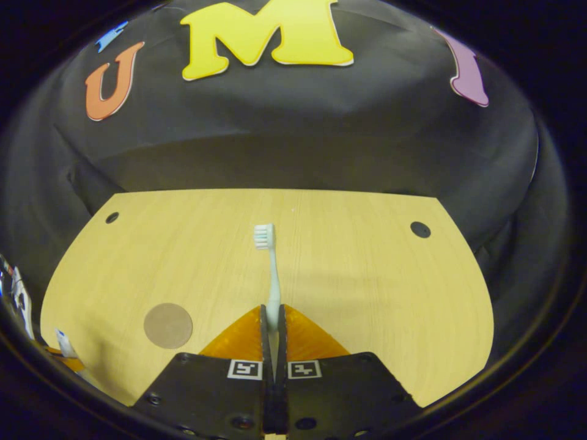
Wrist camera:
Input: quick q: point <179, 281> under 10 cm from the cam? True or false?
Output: false
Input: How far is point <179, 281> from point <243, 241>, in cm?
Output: roughly 15.7 cm
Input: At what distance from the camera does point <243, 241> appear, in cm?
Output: roughly 38.6 cm
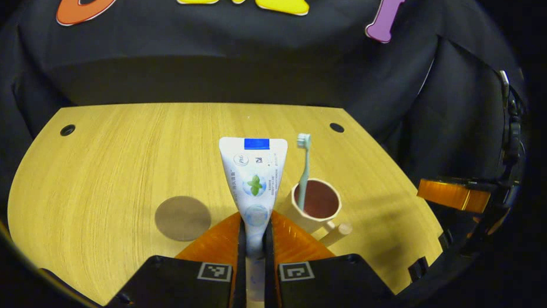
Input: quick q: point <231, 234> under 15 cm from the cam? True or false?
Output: true
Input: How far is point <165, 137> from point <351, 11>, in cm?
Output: roughly 66.5 cm
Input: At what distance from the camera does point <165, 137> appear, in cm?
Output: roughly 40.4 cm
